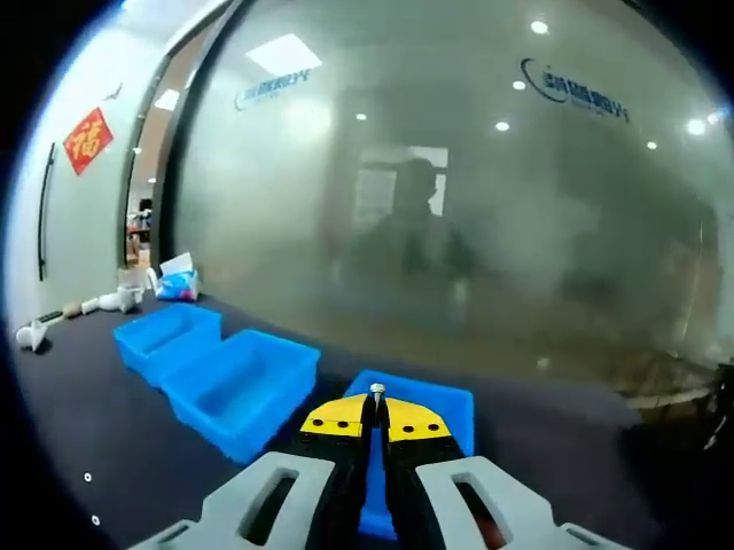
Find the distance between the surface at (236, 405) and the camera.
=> 21.3 cm
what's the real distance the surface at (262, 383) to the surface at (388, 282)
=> 23.9 cm
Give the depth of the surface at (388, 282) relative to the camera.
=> 38.3 cm
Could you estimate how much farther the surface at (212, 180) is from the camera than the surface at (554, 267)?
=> 18.4 cm
